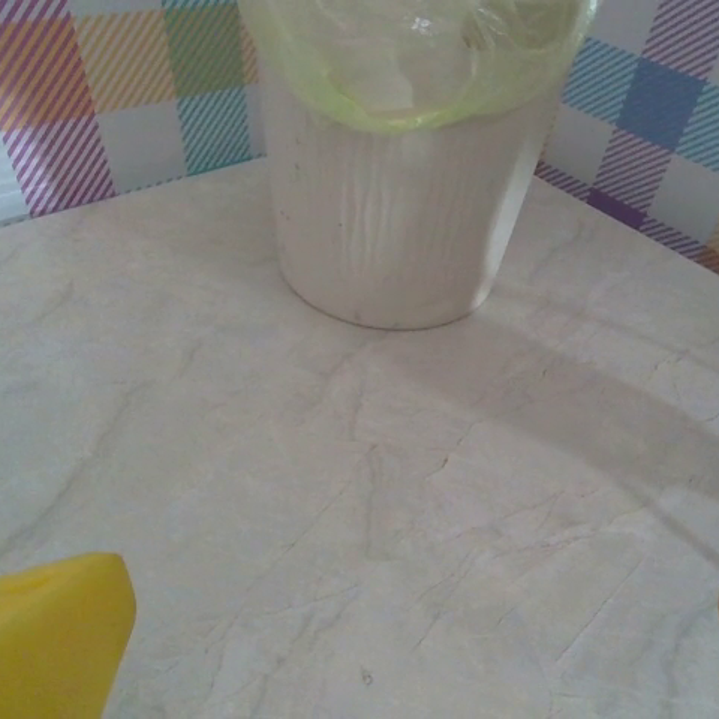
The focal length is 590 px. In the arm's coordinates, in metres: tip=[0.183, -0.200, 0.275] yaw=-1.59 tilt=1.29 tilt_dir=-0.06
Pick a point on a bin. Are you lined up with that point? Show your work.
Bin: at (387, 225)
Where the gripper would land if lowered vertically: below the picture
Error right in the picture ≈ -0.008 m
Error up in the picture ≈ 0.350 m
Picture right, in the arm's axes = (cos(yaw), sin(yaw)) = (cos(-1.59), sin(-1.59)) = (-0.019, -1.000)
Picture up, in the arm's axes = (-sin(yaw), cos(yaw)) = (1.000, -0.019)
Move = error right × picture right + error up × picture up = -0.008 × (-0.019, -1.000) + 0.350 × (1.000, -0.019) = (0.350, 0.001) m
Goal = tip + move = (0.183, -0.200) + (0.350, 0.001) = (0.533, -0.199) m
Distance to move = √(0.350² + 0.001²) = 0.350 m
Lined up (within 0.02 m)? 0.350 ≥ 0.02, so no
